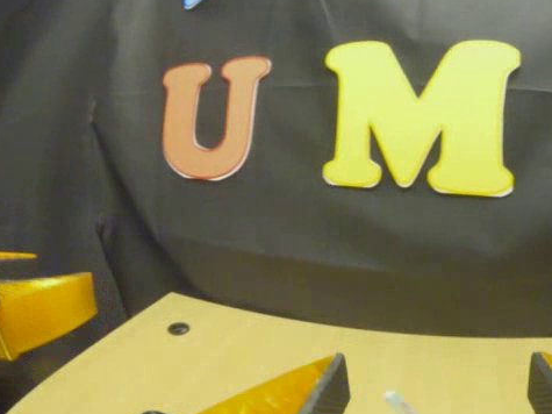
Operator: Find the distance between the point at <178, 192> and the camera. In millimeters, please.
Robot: The camera is 914 mm from the point at <178, 192>.
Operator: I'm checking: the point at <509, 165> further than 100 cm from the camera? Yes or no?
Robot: No.
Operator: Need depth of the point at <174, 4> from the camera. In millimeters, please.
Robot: 897 mm or so.
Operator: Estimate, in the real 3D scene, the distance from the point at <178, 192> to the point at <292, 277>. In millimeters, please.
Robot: roughly 365 mm
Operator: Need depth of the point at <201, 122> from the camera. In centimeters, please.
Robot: 86.0 cm from the camera.
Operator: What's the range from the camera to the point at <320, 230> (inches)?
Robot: About 29.5 in from the camera.
